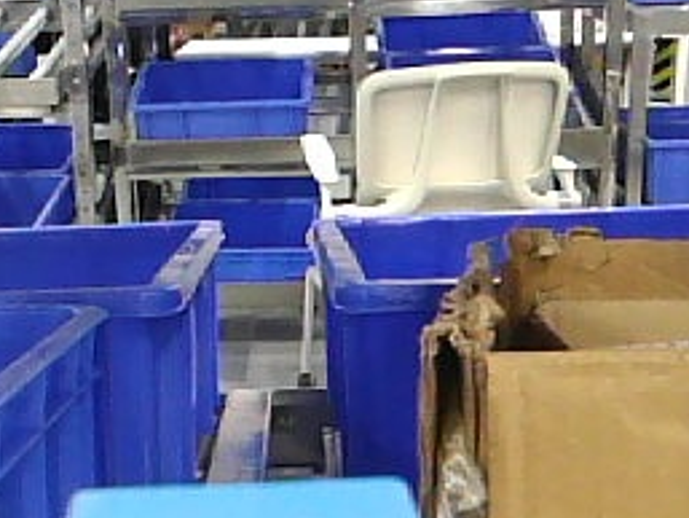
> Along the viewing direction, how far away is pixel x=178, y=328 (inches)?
27.7 inches.
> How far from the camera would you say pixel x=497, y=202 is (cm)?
262.4 centimeters.
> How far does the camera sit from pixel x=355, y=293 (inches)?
26.8 inches.
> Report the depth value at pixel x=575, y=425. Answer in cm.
35.2 centimeters.
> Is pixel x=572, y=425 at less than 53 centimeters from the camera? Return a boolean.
True
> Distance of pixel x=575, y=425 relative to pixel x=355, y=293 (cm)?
33.5 centimeters.
